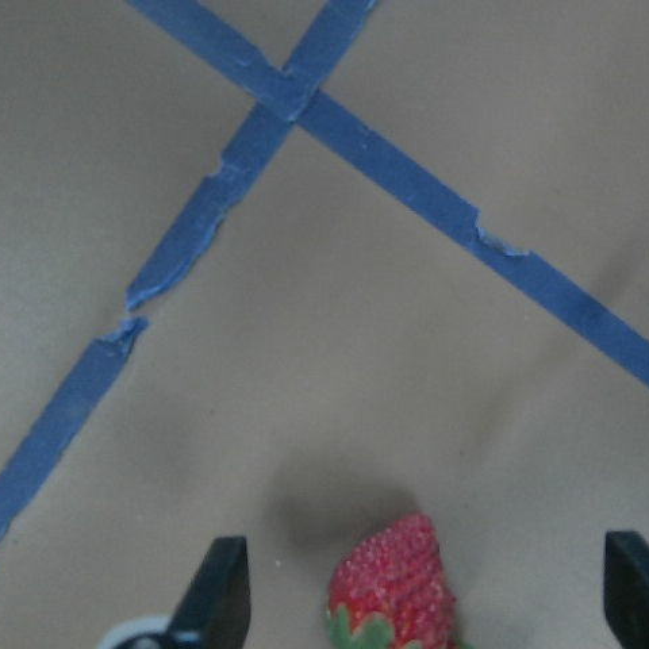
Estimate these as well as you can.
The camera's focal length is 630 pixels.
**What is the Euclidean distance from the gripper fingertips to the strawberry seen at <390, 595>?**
20 millimeters.

